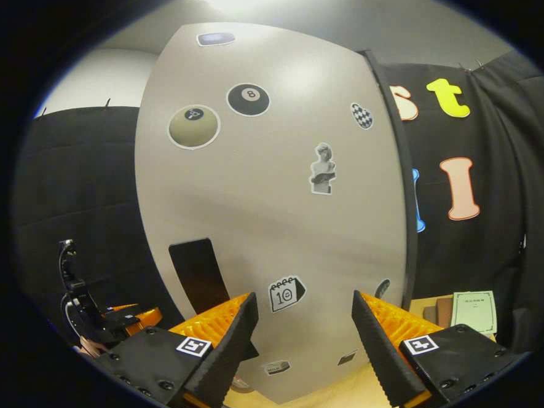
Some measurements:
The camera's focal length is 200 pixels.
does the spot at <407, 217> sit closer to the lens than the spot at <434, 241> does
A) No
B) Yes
B)
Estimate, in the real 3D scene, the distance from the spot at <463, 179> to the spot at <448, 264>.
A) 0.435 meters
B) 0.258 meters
A)
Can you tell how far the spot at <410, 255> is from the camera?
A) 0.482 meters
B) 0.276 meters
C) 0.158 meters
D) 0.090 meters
B)
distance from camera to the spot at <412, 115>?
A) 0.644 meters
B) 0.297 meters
A)
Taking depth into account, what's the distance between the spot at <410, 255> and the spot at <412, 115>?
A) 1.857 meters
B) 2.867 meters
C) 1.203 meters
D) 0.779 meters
D)
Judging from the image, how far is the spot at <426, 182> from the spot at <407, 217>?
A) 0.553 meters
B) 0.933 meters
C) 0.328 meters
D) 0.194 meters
A)
